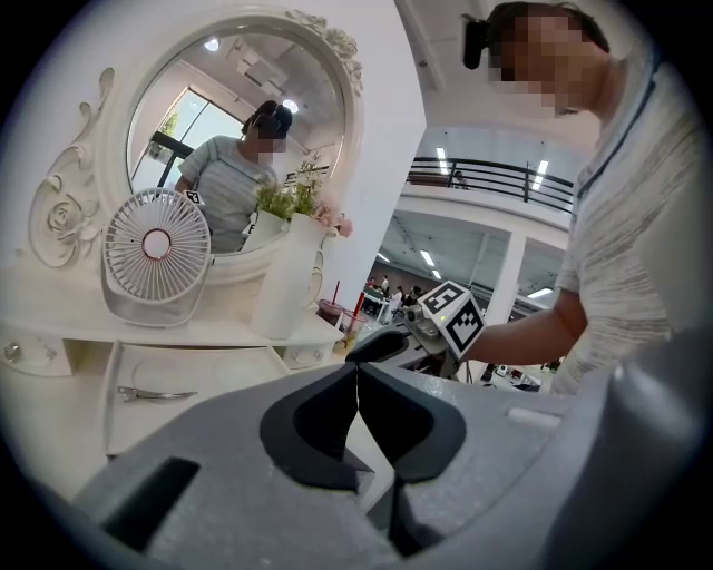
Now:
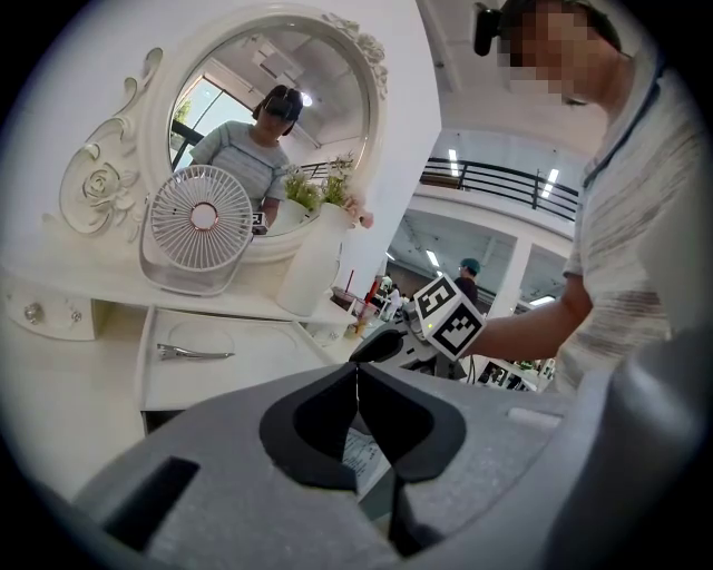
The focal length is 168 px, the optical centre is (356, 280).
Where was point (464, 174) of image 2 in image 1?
[453, 171]
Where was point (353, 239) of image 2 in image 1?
[337, 248]
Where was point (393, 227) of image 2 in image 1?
[381, 231]
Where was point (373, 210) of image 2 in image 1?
[351, 217]
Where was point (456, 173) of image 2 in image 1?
[445, 171]
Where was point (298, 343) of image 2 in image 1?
[270, 373]
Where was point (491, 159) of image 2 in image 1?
[480, 155]
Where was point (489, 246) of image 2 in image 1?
[483, 242]
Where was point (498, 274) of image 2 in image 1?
[494, 270]
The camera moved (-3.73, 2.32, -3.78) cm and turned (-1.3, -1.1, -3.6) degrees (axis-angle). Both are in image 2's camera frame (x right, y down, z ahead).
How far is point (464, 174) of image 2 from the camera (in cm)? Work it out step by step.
In image 1: (453, 171)
Lens distortion: too large to triangulate
Depth ≈ 243.5 cm
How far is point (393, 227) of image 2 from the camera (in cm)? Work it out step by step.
In image 1: (381, 231)
Lens distortion: small
Without the rotation = (381, 231) rotated by (1.3, 1.1, 3.6) degrees = (388, 228)
Disparity in x = 388 - 393 = -5 px, too small to triangulate
Depth ≈ 76.8 cm
